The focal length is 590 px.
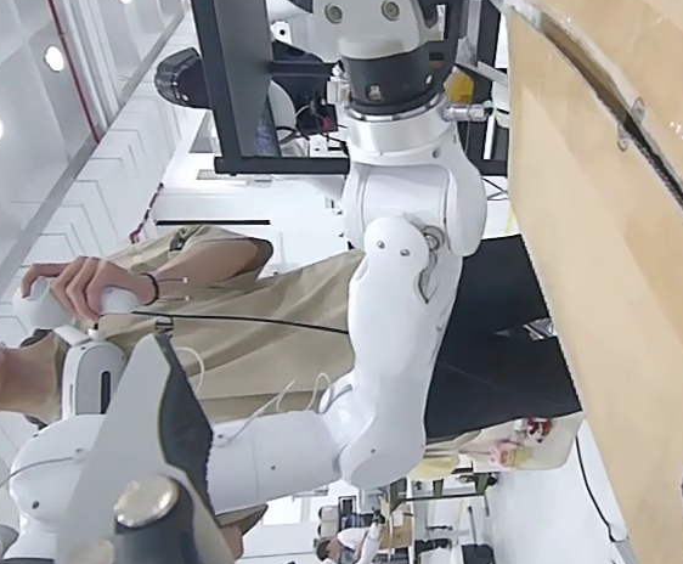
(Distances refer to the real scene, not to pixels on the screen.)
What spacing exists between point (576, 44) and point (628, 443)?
15.0 cm

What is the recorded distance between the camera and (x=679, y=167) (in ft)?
0.446

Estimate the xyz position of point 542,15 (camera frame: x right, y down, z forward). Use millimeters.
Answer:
(90, -123, 255)

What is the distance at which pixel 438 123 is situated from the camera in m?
0.426

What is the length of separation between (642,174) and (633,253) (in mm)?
26

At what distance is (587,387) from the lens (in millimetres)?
219

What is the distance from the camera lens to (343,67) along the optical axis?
0.416m

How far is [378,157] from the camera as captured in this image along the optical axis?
438 millimetres

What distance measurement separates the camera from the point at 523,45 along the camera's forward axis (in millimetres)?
291

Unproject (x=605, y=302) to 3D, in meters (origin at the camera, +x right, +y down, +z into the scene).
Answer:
(0.092, 0.009, 0.195)

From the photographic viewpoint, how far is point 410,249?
1.506 feet

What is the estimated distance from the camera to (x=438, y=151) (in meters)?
0.434

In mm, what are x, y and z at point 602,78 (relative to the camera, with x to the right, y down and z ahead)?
(88, -70, 187)

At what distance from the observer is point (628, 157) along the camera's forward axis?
0.168m
